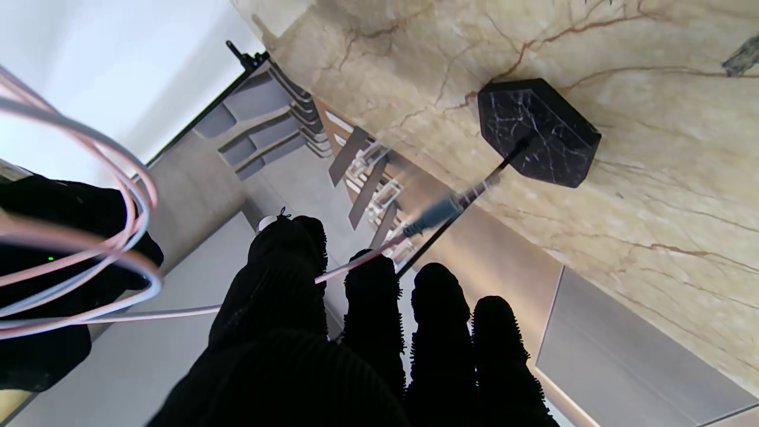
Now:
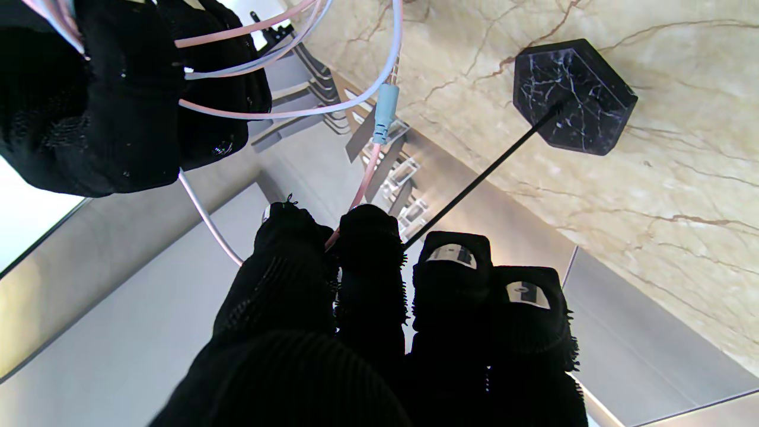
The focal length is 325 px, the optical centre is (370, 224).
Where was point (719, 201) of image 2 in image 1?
[694, 234]
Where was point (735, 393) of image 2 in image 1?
[733, 409]
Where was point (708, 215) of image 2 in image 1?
[686, 246]
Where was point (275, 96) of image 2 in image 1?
[256, 122]
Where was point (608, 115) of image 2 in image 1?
[573, 153]
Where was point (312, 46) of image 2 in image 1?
[289, 71]
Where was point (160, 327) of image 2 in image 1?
[151, 368]
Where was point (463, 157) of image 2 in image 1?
[444, 179]
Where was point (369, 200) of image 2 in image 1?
[354, 225]
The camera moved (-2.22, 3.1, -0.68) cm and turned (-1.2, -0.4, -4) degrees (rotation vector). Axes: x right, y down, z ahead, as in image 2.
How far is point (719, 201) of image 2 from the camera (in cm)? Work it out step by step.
Same point in image 1: (694, 234)
Lens distortion: too large to triangulate
Depth ~ 20.5 cm
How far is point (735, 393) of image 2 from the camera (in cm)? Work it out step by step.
Same point in image 1: (733, 409)
Lens distortion: too large to triangulate
Depth ~ 32.9 cm
